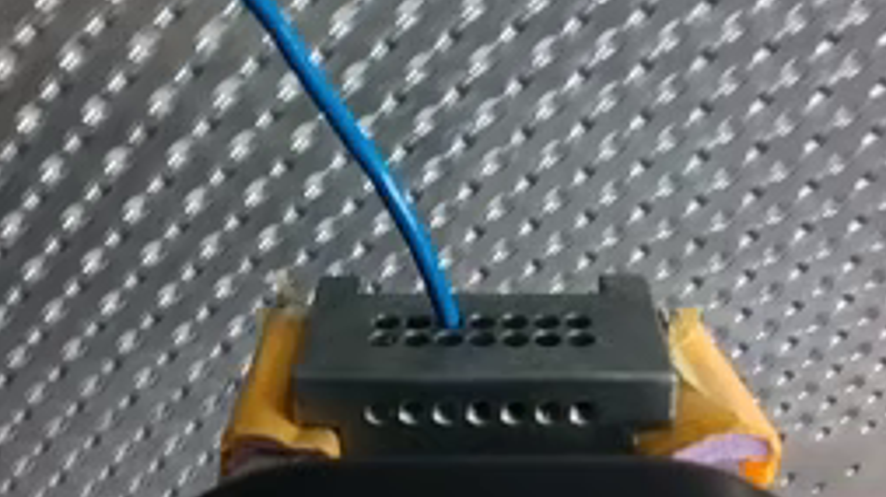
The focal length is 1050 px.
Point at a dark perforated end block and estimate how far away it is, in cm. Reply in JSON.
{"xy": [548, 379], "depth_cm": 11.1}
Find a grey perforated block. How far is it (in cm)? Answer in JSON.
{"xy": [740, 1], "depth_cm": 32.6}
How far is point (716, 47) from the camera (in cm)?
33.6
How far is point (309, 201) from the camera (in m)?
0.357
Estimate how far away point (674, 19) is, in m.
0.328
